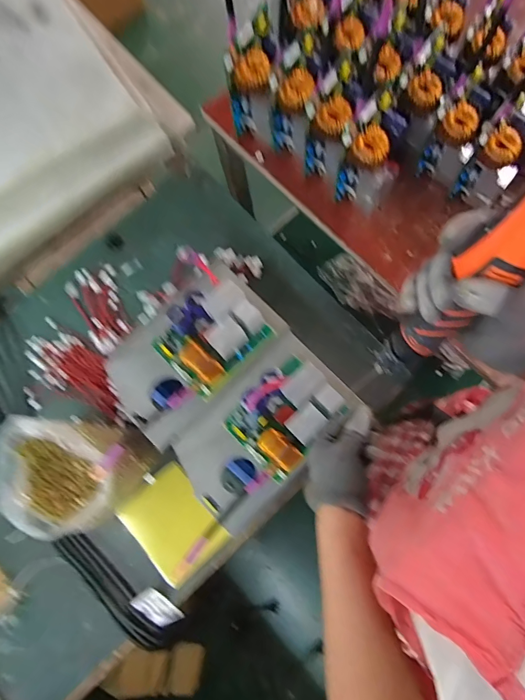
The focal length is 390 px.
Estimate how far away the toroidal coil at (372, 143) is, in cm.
58.1
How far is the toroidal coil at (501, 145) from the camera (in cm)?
57.5
